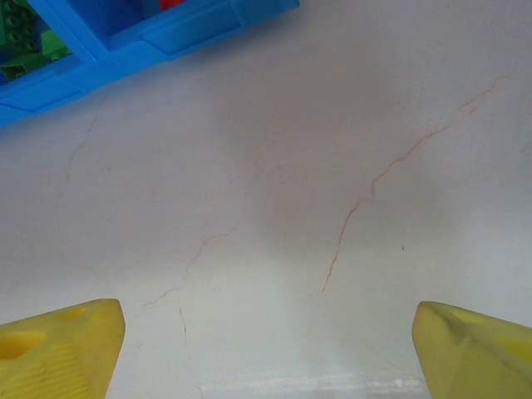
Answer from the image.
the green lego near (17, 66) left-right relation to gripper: left
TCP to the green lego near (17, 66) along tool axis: 26 cm
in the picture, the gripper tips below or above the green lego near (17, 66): below
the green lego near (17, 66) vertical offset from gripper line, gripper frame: up 5 cm
